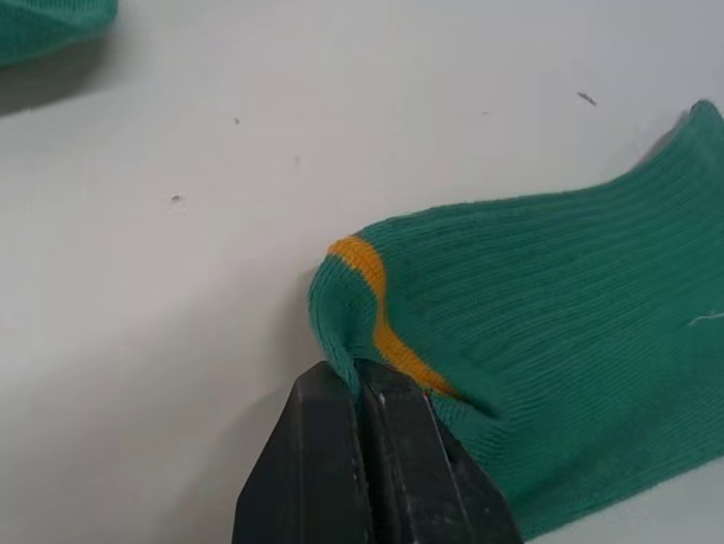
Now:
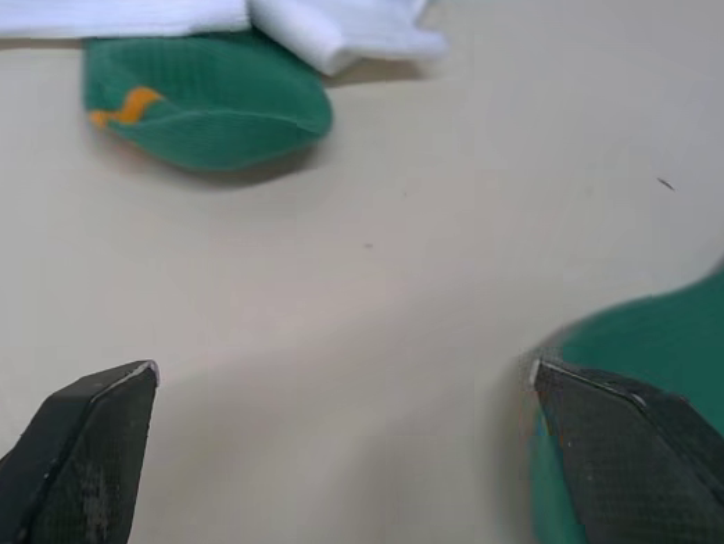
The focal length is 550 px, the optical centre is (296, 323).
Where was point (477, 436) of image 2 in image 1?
hidden
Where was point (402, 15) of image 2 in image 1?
out of view
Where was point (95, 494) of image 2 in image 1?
on the gripper
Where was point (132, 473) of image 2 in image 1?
on the gripper
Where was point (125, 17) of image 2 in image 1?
out of view
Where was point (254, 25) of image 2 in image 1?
out of view
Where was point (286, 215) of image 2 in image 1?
[46, 157]
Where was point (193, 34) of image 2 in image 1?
out of view
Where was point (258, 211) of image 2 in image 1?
[1, 153]
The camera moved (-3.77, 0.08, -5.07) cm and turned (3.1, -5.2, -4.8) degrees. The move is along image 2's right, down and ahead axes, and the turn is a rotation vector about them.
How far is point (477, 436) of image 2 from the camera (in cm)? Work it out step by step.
In image 1: hidden, so can't triangulate
Depth ~ 15.1 cm
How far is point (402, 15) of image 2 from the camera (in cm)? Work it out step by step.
In image 1: out of view, so can't triangulate
Depth ~ 23.9 cm
